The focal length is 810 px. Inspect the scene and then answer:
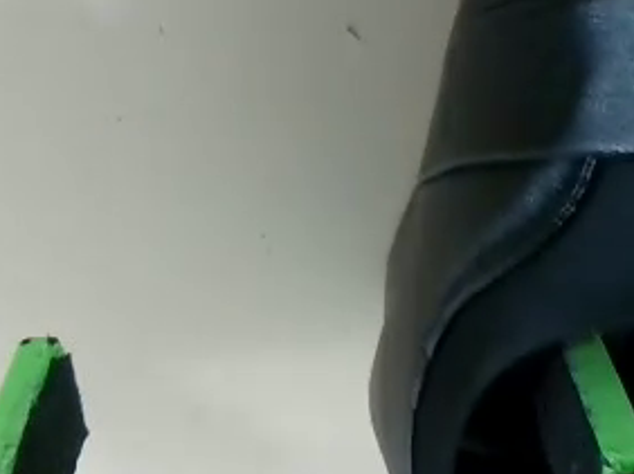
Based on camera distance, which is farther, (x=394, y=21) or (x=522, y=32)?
(x=394, y=21)

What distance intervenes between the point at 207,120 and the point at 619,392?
0.118 meters

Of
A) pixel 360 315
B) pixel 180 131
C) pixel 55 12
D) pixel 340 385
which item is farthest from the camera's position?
pixel 340 385

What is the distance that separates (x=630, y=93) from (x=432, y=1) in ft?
0.254

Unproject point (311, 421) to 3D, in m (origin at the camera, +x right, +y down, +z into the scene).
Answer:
(-0.002, 0.062, 0.268)

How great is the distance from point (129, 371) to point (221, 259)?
0.194ft

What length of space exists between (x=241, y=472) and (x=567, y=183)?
8.41 inches

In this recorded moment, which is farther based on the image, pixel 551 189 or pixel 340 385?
pixel 340 385

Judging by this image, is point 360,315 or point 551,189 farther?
point 360,315

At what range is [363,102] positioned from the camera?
0.188 metres

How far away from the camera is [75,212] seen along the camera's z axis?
211 millimetres

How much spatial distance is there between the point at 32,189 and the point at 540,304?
0.473ft

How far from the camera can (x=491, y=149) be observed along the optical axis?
0.376 ft

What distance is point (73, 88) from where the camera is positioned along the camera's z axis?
7.34 inches

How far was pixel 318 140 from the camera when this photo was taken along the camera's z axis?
195 mm

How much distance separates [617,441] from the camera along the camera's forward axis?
103 millimetres

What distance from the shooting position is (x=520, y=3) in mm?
114

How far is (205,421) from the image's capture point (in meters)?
0.269

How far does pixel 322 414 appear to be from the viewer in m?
0.266

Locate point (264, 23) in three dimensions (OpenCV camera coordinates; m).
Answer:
(-0.012, -0.047, 0.175)

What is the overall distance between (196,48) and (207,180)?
0.123 ft

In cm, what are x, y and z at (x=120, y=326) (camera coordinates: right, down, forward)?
(-5.9, 2.8, 23.9)

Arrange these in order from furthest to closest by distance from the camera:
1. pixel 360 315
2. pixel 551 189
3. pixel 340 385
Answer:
pixel 340 385, pixel 360 315, pixel 551 189
